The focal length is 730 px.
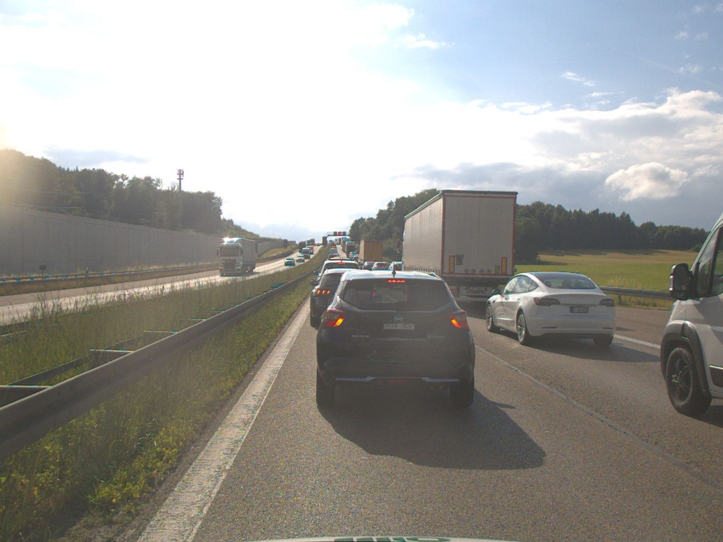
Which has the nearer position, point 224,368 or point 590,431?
point 590,431

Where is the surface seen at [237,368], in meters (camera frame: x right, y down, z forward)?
(-1.75, 1.32, 10.31)

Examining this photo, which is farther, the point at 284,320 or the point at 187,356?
the point at 284,320

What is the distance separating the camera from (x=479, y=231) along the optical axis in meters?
25.2

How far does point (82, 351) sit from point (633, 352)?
1001cm

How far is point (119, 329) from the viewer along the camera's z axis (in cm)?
861

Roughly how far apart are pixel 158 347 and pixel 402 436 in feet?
8.56

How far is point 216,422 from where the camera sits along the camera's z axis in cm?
731

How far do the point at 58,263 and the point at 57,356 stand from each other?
63.4m

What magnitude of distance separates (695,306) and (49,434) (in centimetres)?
647

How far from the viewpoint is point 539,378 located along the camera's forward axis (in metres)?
10.3

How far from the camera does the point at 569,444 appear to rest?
6433mm

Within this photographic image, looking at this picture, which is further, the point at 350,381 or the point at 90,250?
the point at 90,250

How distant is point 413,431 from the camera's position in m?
6.88

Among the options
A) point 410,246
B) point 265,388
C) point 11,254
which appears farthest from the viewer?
point 11,254

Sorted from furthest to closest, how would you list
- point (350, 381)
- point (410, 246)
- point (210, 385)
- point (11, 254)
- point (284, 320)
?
point (11, 254), point (410, 246), point (284, 320), point (210, 385), point (350, 381)

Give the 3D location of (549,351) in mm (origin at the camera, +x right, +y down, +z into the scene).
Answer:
(3473, 1423, 13535)

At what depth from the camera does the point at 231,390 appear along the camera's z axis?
8.88m

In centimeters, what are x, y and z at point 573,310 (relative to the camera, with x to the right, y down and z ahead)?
(406, 73, 1404)

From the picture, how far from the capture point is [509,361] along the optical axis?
39.8ft

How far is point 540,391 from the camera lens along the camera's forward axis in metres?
9.13

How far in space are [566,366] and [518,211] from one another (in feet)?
45.6

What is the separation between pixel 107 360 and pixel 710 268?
20.0ft
